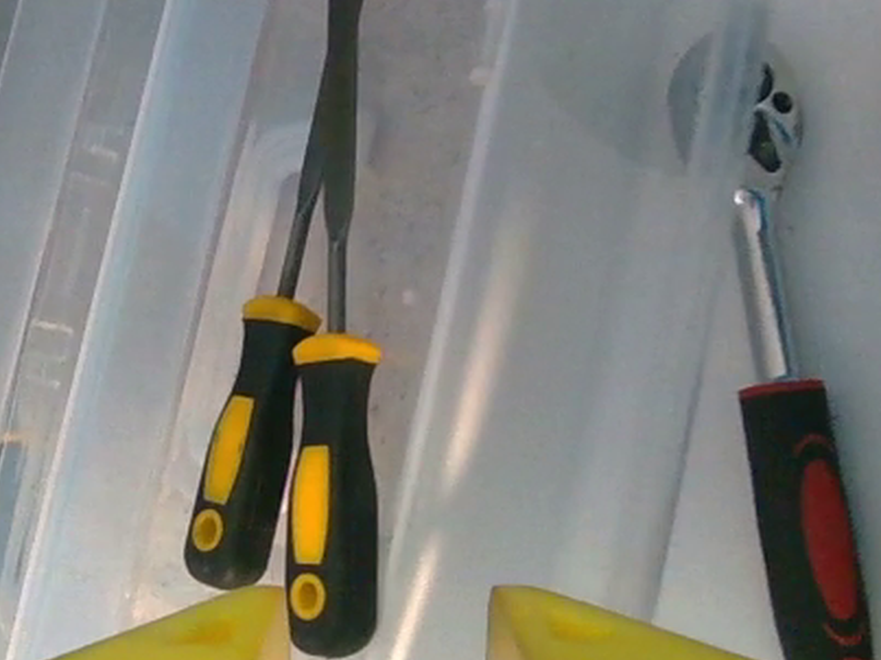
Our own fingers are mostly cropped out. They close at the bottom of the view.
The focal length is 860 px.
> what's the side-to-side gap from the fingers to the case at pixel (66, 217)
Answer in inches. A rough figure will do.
3 inches left
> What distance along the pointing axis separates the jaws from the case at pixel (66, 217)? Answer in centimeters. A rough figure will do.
12 centimeters
